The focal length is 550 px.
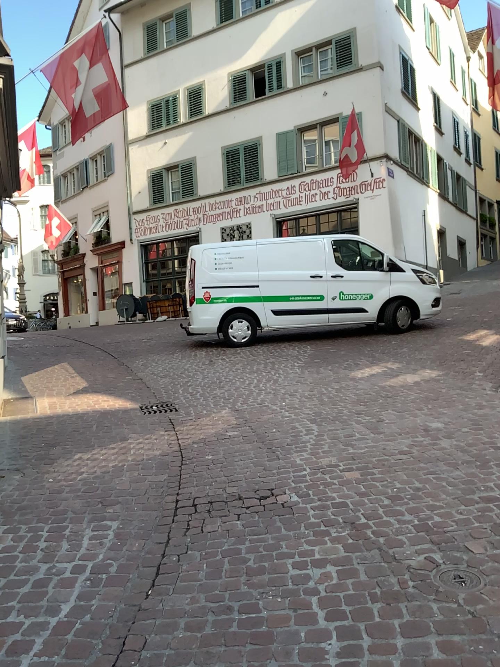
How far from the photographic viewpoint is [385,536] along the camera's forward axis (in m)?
2.65

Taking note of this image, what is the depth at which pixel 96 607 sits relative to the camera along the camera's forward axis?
7.52 ft

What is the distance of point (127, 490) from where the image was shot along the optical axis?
3.49 meters

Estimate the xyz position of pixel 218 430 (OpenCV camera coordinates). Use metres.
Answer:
(-0.27, 0.84, 4.69)

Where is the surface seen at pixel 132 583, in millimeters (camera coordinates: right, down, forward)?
(-524, 1116, 2445)

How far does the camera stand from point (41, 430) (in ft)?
15.5

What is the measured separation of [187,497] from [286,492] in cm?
60

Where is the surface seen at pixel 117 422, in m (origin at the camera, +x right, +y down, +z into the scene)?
(-1.20, 0.81, 4.97)

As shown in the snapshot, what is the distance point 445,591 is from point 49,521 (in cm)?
210

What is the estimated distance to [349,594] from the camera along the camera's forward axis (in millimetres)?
2217

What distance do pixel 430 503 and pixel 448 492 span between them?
178mm

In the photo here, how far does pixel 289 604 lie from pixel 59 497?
1.79m

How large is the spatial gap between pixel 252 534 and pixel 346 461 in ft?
3.66

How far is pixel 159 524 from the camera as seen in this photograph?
301 centimetres

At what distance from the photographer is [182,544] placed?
9.07ft

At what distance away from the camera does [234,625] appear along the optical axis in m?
2.09

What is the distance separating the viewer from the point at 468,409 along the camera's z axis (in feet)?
15.2
